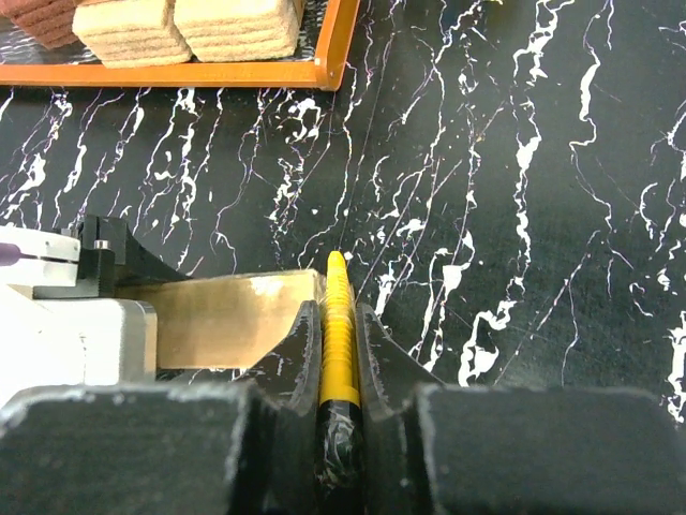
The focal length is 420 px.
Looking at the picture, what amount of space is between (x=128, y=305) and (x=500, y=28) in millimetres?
355

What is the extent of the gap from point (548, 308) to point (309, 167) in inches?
8.48

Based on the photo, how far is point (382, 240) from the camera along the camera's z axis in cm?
32.5

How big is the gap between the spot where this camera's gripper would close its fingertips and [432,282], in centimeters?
17.0

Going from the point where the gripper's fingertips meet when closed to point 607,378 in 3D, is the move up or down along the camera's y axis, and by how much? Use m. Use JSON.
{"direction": "down", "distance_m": 0.054}

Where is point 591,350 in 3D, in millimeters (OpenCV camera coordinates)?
(158, 57, 270)

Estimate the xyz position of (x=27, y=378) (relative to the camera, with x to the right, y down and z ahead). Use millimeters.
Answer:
(-95, 35, 124)

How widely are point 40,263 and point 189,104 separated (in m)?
0.34

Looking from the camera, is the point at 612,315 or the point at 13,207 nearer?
the point at 612,315

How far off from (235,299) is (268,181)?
0.16 meters

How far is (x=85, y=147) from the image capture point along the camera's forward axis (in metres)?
0.43

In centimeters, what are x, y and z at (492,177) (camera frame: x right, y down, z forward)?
(10.9, -6.4, 31.5)

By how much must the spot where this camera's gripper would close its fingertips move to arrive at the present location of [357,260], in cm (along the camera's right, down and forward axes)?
(1.0, -2.1, 17.7)

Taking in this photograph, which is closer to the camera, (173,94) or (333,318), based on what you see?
(333,318)

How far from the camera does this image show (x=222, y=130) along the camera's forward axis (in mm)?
392

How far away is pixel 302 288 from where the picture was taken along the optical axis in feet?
0.74

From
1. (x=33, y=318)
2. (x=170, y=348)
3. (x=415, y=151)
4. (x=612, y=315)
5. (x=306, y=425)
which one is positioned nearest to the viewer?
(x=306, y=425)

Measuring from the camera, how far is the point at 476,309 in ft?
0.97

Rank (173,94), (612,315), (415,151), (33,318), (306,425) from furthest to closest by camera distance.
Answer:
1. (173,94)
2. (415,151)
3. (612,315)
4. (33,318)
5. (306,425)

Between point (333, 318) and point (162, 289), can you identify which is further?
point (162, 289)

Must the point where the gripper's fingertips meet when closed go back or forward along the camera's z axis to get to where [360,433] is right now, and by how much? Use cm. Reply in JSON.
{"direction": "back", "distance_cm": 5.8}

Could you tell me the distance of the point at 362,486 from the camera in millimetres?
85

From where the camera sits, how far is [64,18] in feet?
1.39

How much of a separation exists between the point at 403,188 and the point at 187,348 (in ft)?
0.64

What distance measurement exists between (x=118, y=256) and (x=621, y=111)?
34.2cm

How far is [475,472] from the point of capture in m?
0.03

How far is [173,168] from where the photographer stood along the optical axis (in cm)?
39.6
